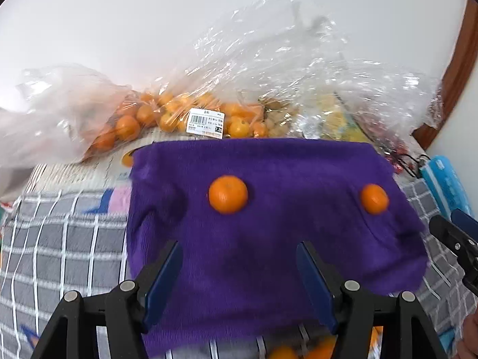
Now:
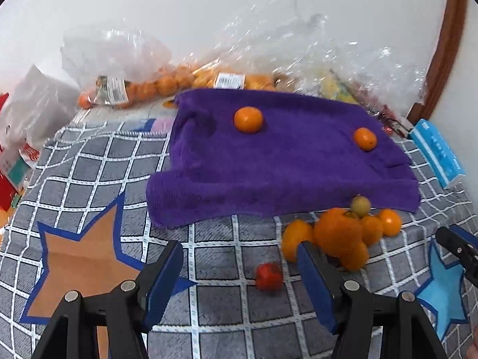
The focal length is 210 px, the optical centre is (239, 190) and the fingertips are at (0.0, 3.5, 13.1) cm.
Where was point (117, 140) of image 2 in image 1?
[72, 228]
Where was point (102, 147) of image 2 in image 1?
[58, 240]
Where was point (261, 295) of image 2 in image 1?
out of view
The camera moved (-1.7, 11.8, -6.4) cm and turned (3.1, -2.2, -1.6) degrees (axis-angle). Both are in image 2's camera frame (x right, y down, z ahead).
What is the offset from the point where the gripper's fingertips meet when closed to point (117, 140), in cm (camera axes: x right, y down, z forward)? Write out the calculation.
Same point in image 1: (72, 228)
Lens distortion: too large to triangulate
Estimated depth ≈ 25.2 cm
Right of the camera ≈ -17.1 cm
Down from the camera ≈ -7.0 cm
From the fingertips = (right, down, depth) - fingertips = (-17.1, -7.0, 25.2) - (0.0, 3.5, 13.1) = (-17.1, -10.5, 12.1) cm
If I closed now, would that point be between the fingertips? no
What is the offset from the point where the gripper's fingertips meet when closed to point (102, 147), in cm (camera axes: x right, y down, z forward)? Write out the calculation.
Same point in image 1: (58, 240)
Lens distortion: too large to triangulate
Estimated depth ≈ 23.8 cm
Right of the camera ≈ -18.7 cm
Down from the camera ≈ -5.9 cm
From the fingertips = (right, down, depth) - fingertips = (-18.7, -5.9, 23.8) - (0.0, 3.5, 13.1) = (-18.7, -9.4, 10.7) cm
If I closed now, would that point be between the fingertips? no
